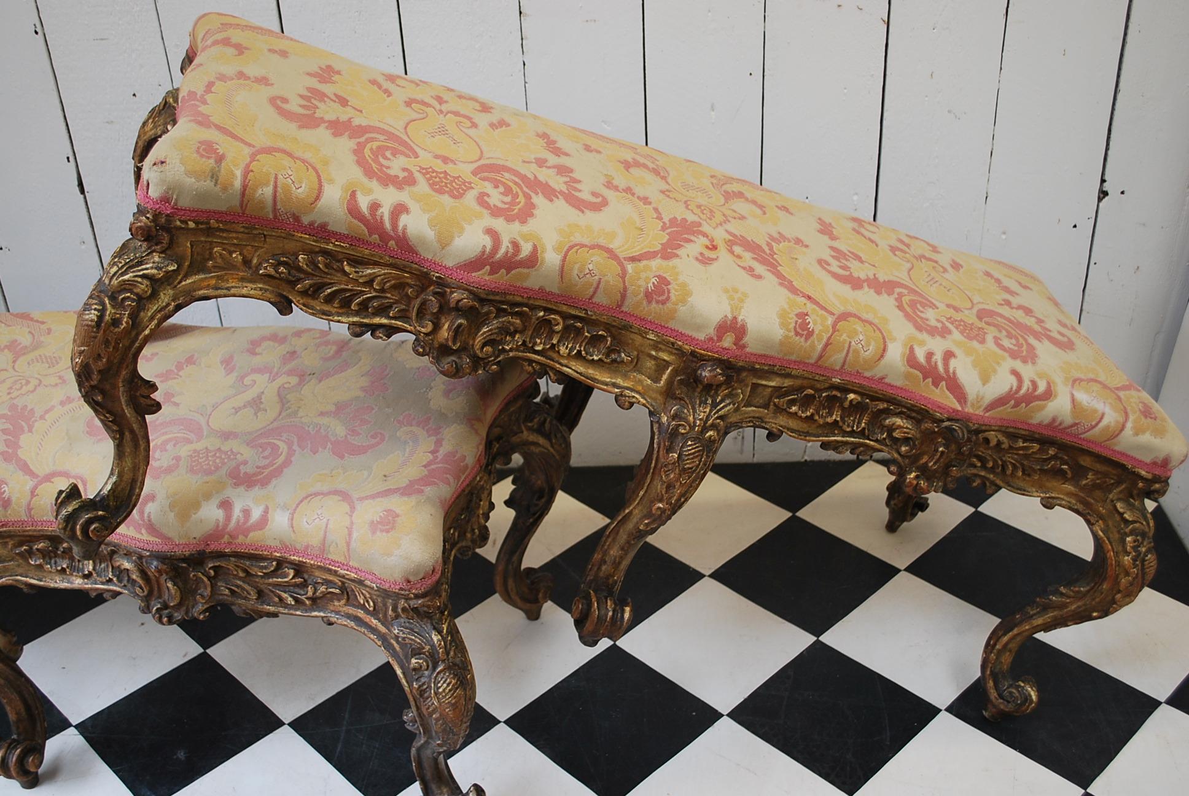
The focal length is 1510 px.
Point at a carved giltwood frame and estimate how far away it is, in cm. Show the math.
Location: (616, 370)
Endpoints: (92, 295), (1149, 537)
Apparent size = √((1149 − 92)² + (537 − 295)²) = 1084 px
Real size ≈ 119.6 cm
Depth = focal length × real size / apparent size = 1510 × 119.6 / 1084 = 166.6 cm
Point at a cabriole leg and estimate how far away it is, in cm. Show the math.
Location: (120, 376)
Endpoints: (89, 557), (144, 222)
Apparent size = √((144 − 89)² + (557 − 222)²) = 339 px
Real size ≈ 34.4 cm
Depth = focal length × real size / apparent size = 1510 × 34.4 / 339 = 153.2 cm
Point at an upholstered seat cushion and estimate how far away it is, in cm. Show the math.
Location: (631, 236)
Endpoints: (182, 100), (1181, 435)
Apparent size = √((1181 − 182)² + (435 − 100)²) = 1054 px
Real size ≈ 116.8 cm
Depth = focal length × real size / apparent size = 1510 × 116.8 / 1054 = 167.3 cm
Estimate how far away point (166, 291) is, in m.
1.524
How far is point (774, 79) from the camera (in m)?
2.301
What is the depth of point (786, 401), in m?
1.714
